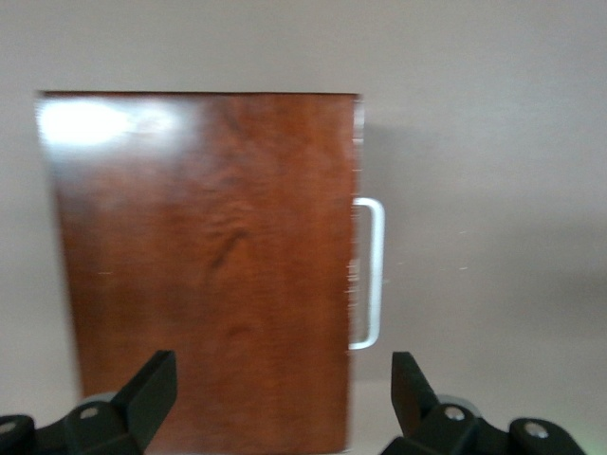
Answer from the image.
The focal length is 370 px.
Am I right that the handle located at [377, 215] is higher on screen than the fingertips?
Yes.
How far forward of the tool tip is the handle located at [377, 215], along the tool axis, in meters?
0.375 m along the approach axis.
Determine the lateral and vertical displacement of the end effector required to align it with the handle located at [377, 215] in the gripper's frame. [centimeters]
Go 11.3 cm right and 5.3 cm up.
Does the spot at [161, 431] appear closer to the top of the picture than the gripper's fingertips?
No.
